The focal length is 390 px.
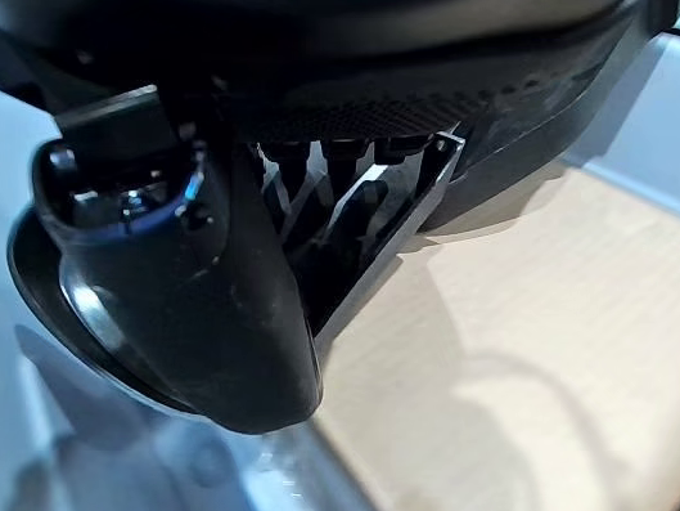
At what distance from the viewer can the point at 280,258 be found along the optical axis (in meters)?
0.072

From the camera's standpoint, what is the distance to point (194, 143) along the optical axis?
5.4 centimetres

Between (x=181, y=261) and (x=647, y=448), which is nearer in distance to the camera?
(x=181, y=261)

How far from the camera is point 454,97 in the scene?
5.6cm

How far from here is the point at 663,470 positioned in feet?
0.493

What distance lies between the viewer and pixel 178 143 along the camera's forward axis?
53 millimetres

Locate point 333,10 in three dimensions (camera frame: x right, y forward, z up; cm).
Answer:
(-0.1, 4.6, 2.8)

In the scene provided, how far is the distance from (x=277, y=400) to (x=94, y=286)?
0.041 meters

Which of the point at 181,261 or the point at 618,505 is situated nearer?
the point at 181,261

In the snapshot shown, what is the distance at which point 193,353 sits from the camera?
0.064 meters

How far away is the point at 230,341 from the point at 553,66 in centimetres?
6.2

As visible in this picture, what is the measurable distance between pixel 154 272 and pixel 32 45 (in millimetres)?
31

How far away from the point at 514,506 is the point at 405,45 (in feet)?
0.507

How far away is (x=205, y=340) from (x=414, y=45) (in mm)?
52

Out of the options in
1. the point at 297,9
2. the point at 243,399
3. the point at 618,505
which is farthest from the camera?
the point at 618,505

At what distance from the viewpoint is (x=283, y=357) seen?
0.238ft

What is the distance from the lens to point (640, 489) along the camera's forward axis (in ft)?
0.478

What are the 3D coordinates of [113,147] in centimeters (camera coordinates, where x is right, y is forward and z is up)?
(-3.1, 5.2, 1.5)

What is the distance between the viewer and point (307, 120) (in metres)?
0.060

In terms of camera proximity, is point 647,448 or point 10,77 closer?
point 10,77

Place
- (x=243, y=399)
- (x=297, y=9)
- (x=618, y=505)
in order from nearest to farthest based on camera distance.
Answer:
(x=297, y=9), (x=243, y=399), (x=618, y=505)

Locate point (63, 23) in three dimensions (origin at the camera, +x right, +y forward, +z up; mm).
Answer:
(-32, 44, 27)
